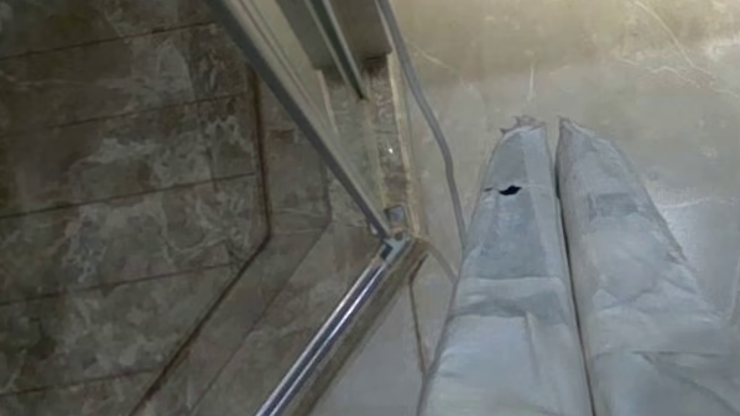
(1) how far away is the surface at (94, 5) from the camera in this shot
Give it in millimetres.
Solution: That's 825 millimetres.
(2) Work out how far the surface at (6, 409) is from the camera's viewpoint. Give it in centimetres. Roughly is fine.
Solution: The depth is 72 centimetres.
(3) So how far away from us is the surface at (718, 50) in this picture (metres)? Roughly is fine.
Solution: Approximately 0.74 metres.
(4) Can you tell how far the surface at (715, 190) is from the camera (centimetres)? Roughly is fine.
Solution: It's 71 centimetres away.
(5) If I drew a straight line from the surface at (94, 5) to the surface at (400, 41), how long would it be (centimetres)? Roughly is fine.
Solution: Roughly 31 centimetres.
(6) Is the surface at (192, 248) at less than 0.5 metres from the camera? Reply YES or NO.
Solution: NO
